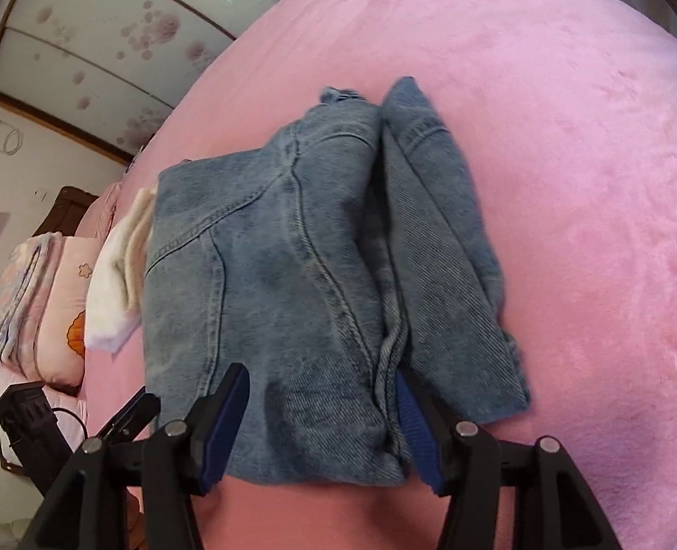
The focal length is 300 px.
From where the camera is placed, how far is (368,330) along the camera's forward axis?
126 millimetres

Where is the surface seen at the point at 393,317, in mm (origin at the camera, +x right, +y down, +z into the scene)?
(24, 18, 130)

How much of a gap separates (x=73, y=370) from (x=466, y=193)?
119.6 centimetres

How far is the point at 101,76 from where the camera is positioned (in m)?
1.290

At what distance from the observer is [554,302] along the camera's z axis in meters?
0.105

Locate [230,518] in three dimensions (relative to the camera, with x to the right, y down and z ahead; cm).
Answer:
(-8.0, 18.6, 16.5)

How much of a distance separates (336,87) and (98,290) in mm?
582

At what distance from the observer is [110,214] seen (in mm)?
1275

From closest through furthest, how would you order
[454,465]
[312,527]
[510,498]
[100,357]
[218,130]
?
1. [454,465]
2. [510,498]
3. [312,527]
4. [218,130]
5. [100,357]

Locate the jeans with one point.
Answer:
(298, 287)

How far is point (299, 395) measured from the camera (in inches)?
5.08

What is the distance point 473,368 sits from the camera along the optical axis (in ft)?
0.347

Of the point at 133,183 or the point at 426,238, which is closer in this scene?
the point at 426,238

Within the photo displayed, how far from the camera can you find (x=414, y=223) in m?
0.139

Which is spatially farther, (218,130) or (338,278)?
(218,130)

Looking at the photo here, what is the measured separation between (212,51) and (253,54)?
1.430 metres

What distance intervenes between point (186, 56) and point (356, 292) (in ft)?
7.317

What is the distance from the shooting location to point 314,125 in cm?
17.9
